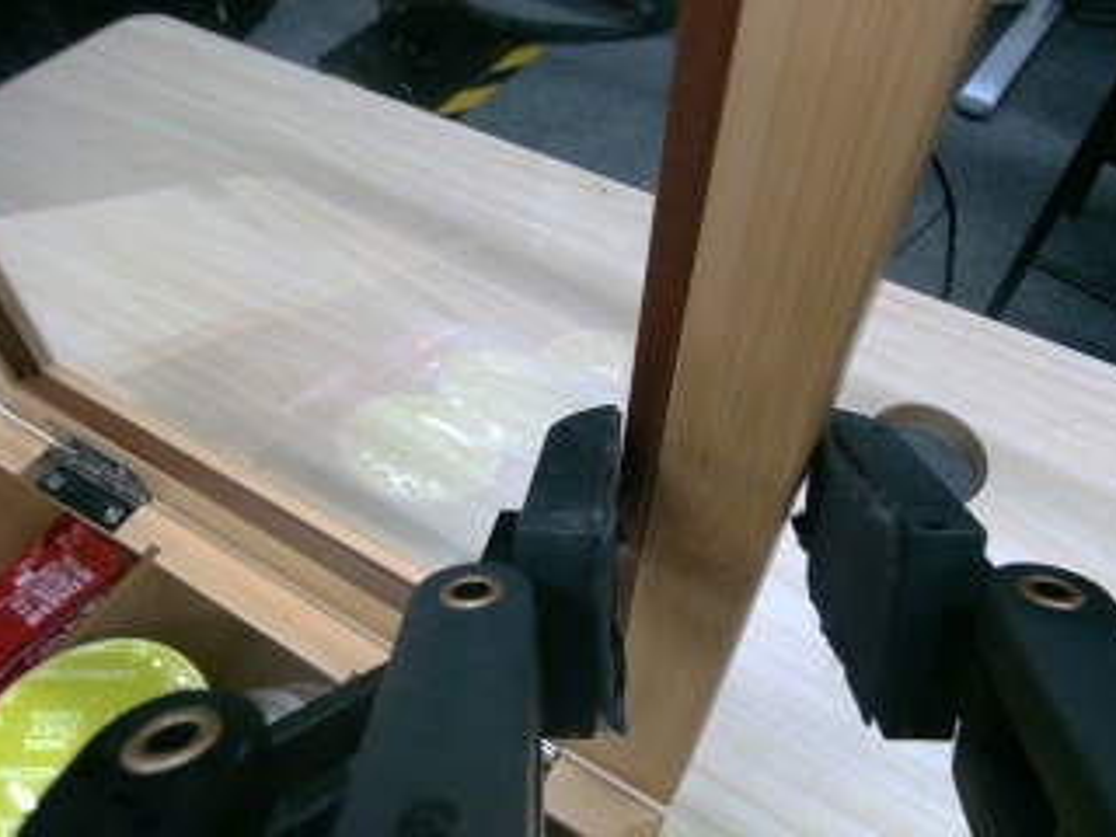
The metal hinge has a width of 16 mm.
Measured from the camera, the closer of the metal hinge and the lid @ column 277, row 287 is the metal hinge.
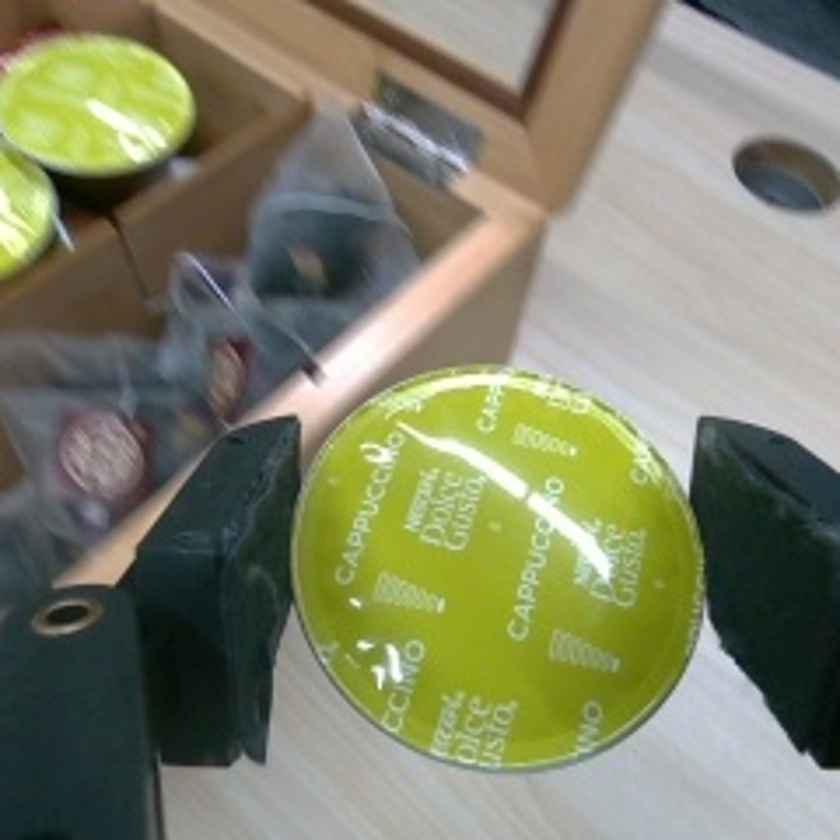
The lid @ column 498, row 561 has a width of 45 mm.
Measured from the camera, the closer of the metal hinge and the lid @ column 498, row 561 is the lid.
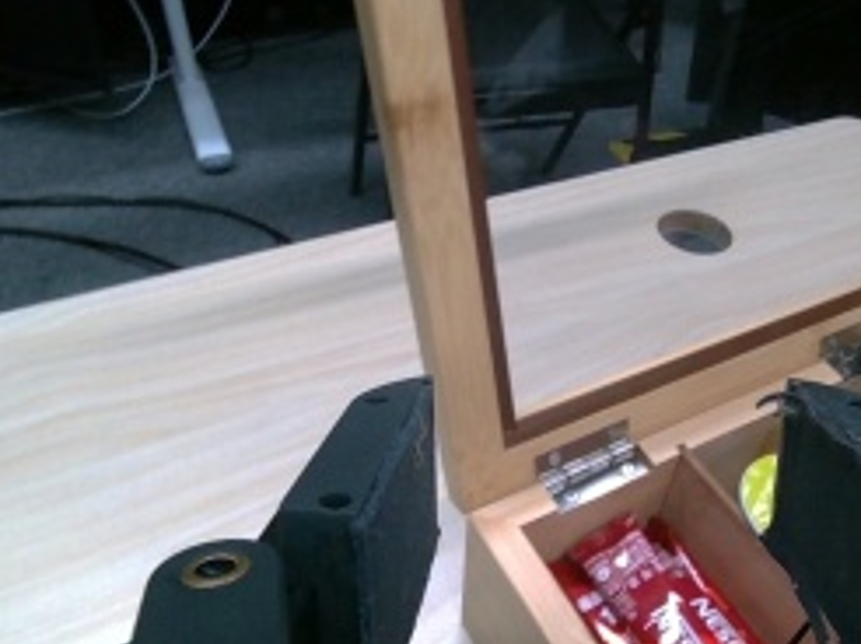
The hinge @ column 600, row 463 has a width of 20 mm.
